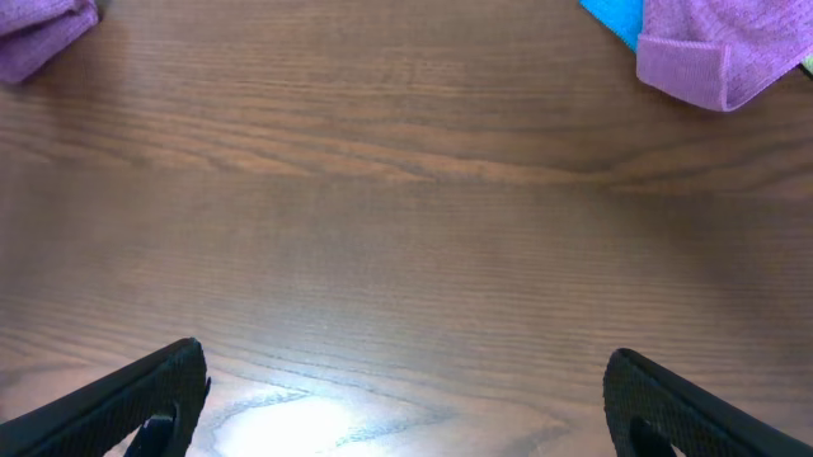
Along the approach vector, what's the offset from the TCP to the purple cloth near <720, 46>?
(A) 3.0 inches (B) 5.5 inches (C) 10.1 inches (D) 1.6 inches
C

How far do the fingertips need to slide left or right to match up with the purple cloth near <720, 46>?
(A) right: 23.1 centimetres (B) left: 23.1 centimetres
A

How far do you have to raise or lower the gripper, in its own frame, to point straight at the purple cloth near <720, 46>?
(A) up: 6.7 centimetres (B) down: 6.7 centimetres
A

